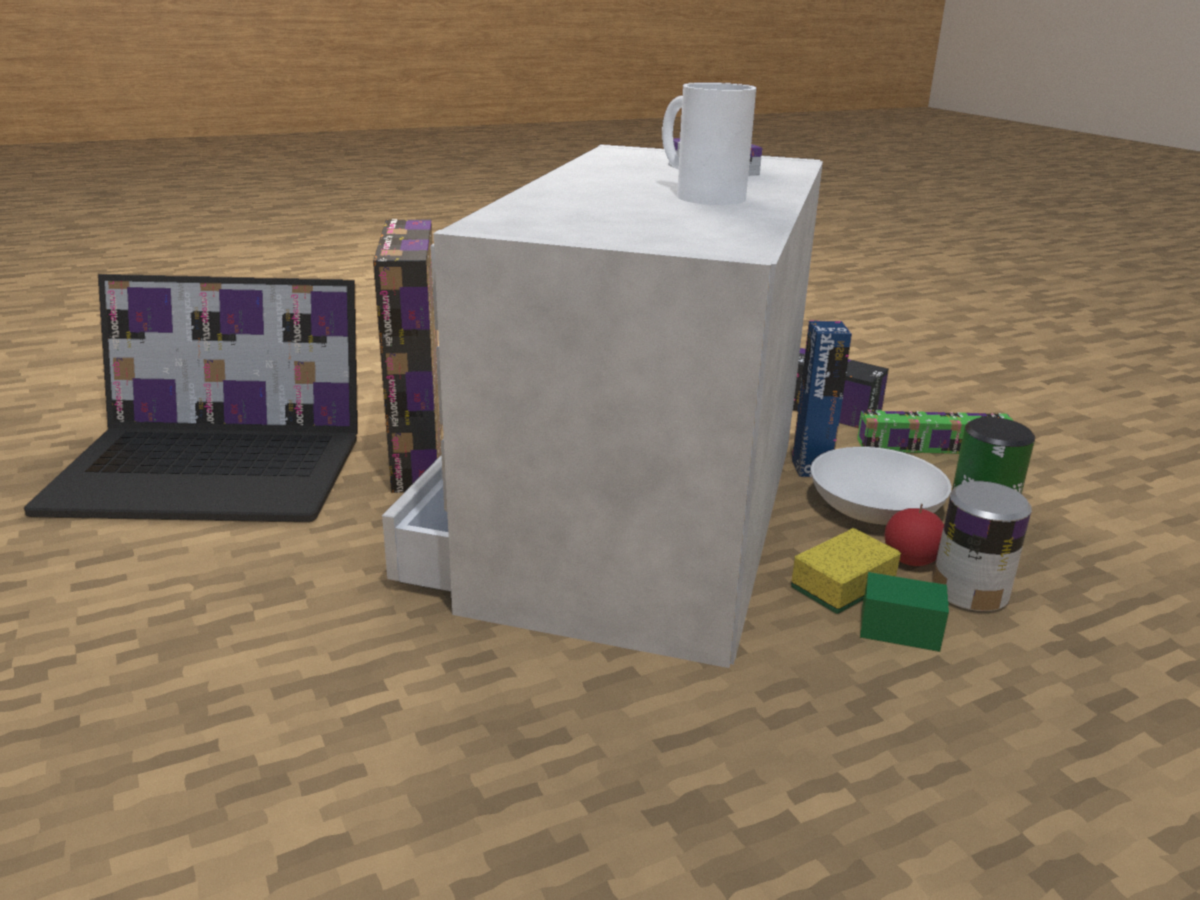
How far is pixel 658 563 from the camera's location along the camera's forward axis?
84.1cm

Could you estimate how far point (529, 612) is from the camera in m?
0.902

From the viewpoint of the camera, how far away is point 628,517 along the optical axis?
0.829 metres

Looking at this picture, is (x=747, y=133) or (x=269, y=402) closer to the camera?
(x=747, y=133)

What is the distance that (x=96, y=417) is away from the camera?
1.312m

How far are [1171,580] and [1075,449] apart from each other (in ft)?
1.041

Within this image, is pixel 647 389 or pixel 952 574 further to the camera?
pixel 952 574

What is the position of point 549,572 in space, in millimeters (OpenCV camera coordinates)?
(-45, 110, 876)

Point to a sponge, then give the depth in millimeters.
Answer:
(842, 569), 947 millimeters

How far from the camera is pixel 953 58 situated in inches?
187.65

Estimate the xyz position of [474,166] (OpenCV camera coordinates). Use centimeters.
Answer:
(-40.0, -90.3, 309.9)

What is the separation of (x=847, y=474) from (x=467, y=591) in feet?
1.685

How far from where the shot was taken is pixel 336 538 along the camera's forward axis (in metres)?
1.048

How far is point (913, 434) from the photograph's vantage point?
1.263m

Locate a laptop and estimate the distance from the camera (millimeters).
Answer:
(217,401), 1251 millimeters

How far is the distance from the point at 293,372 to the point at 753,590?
0.655 meters

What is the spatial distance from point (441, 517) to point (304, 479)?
8.82 inches

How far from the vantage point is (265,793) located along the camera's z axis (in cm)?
72.1
